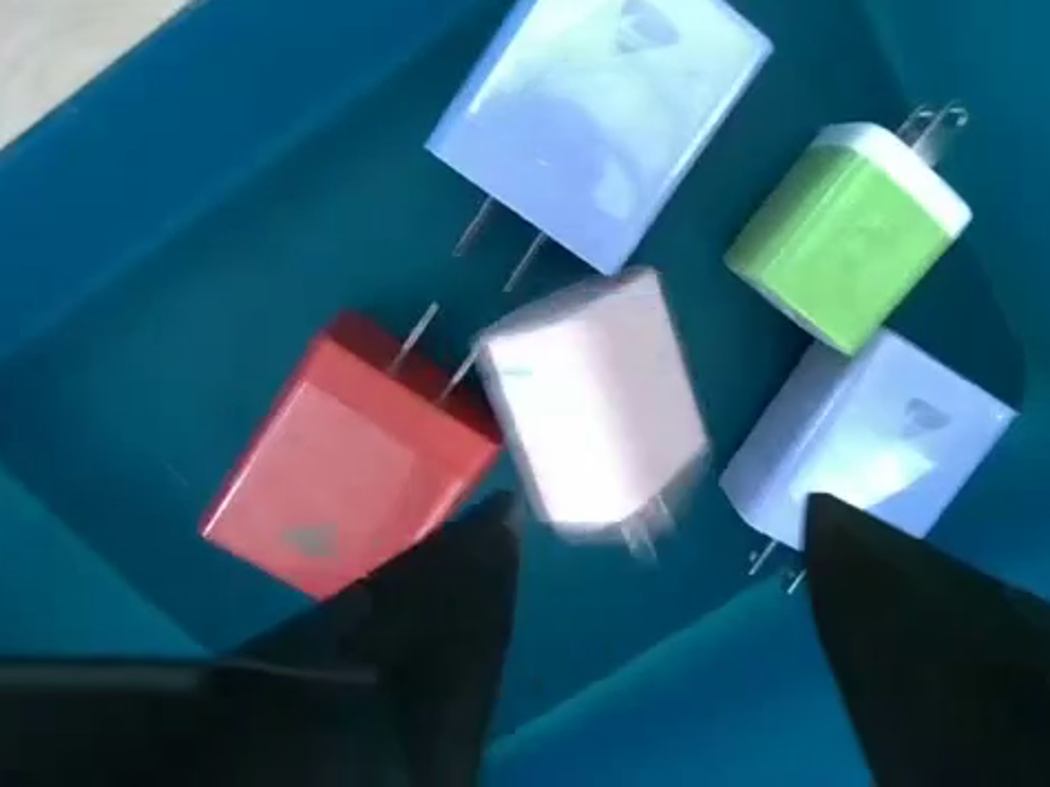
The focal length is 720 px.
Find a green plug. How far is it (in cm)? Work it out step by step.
Pixel: (863, 215)
Endpoints: (805, 154), (931, 261)
Apparent size = sqrt((931 - 805)**2 + (261 - 154)**2) = 165 px
True size ~ 3.6 cm
Depth = focal length * true size / apparent size = 720 * 3.6 / 165 = 15.7 cm
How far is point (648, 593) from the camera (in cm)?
21.3
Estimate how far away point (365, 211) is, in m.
0.17
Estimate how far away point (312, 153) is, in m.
0.16
